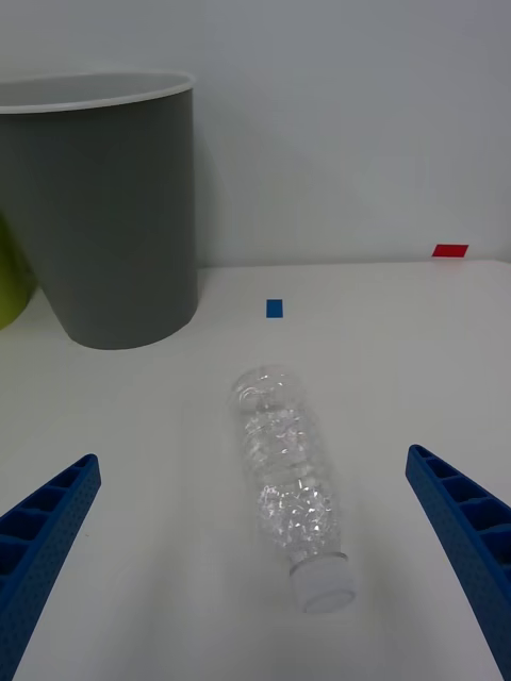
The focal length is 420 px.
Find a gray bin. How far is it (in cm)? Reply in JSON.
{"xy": [101, 195], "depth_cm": 32.6}
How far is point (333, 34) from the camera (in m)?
0.41
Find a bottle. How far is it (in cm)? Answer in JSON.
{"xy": [282, 450], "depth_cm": 32.8}
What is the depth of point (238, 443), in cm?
33.9
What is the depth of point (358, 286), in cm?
52.0
